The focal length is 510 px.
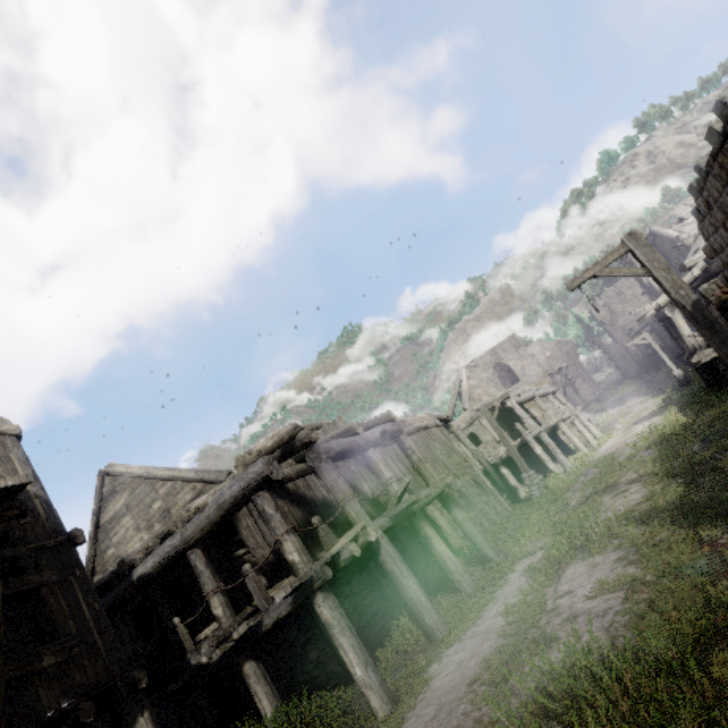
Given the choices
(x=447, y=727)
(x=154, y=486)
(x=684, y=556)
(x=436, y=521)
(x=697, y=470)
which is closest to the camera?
(x=447, y=727)

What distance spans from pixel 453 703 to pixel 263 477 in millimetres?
4914

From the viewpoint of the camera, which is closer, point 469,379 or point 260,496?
point 260,496

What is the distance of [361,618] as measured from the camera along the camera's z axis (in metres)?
11.9

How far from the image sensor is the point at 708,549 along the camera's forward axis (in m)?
7.19

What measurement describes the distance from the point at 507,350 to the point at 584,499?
36.6 m

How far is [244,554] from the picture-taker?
22.6m

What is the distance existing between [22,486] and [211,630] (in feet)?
24.4

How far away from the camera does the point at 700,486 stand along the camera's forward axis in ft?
34.0

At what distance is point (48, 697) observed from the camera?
282 inches

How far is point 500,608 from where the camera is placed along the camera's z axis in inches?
364

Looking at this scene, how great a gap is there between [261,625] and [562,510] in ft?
32.5

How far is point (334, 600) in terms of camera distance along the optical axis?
8.73 metres

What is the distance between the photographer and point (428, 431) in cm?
2381

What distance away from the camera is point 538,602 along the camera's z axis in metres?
8.39

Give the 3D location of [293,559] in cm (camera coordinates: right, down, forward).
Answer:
(-132, 363, 897)

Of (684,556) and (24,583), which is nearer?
(684,556)

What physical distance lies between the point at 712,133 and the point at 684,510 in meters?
6.56

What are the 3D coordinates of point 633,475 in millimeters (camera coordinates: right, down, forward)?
(7365, 3187, 14527)

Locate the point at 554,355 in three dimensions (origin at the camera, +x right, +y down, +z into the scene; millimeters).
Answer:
(25640, -661, 72243)

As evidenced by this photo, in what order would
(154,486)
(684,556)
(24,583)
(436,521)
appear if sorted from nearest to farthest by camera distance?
(684,556) → (24,583) → (154,486) → (436,521)

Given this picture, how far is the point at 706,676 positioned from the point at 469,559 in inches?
441

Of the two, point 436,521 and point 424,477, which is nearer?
point 424,477
